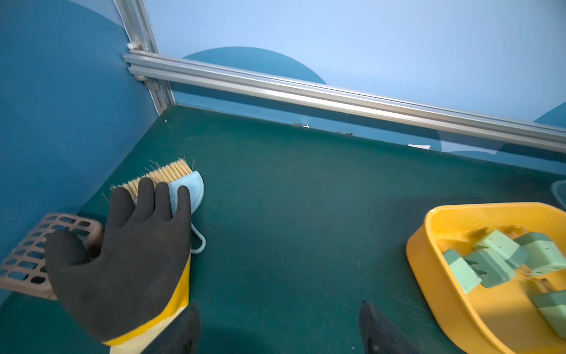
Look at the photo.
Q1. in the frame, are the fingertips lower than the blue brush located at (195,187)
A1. yes

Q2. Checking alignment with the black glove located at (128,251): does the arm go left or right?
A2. left

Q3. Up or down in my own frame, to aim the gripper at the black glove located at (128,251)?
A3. down

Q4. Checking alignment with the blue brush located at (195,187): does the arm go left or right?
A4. left

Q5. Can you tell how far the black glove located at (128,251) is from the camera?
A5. 20.6 cm

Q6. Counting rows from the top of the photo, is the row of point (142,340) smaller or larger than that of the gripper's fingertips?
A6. larger

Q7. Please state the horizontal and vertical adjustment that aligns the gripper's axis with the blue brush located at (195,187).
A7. 12.5 cm to the left; 4.5 cm down

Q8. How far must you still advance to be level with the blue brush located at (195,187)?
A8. 20.1 cm

